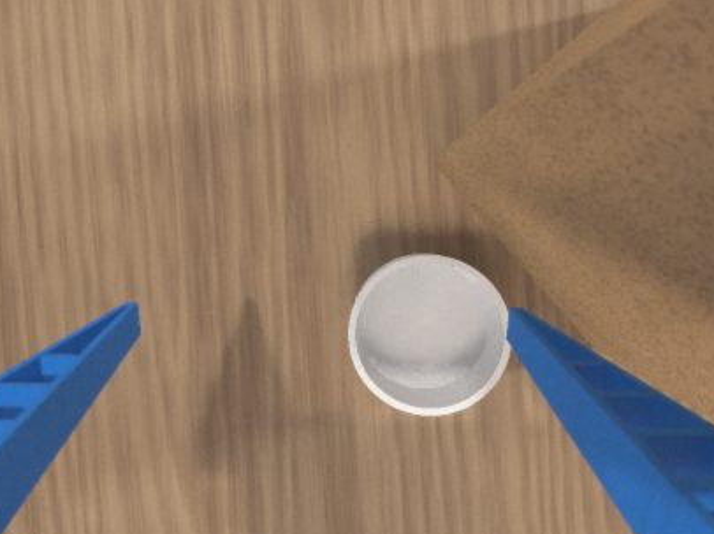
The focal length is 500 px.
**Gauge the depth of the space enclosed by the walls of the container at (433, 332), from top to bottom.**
Approx. 2.0 cm.

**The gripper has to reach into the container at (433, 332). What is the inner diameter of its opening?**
Approx. 6.1 cm.

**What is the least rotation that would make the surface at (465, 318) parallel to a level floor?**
Approx. 0°.

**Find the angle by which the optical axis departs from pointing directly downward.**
Approx. 7°.

